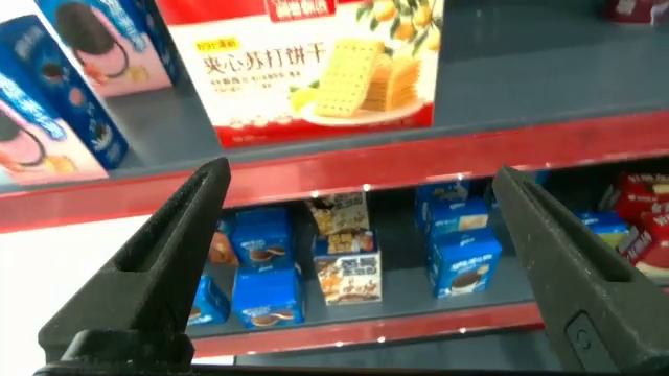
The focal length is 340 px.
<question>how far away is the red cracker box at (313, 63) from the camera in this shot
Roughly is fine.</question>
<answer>It's roughly 26 cm from the lens.</answer>
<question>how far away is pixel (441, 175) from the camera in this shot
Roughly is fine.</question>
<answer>It's roughly 31 cm from the lens.</answer>
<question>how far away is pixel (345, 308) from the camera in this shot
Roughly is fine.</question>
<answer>It's roughly 64 cm from the lens.</answer>
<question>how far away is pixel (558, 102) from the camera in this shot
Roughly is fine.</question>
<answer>It's roughly 32 cm from the lens.</answer>
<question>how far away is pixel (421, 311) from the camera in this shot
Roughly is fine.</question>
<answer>It's roughly 61 cm from the lens.</answer>
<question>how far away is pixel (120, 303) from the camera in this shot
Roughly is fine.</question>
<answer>It's roughly 7 cm from the lens.</answer>
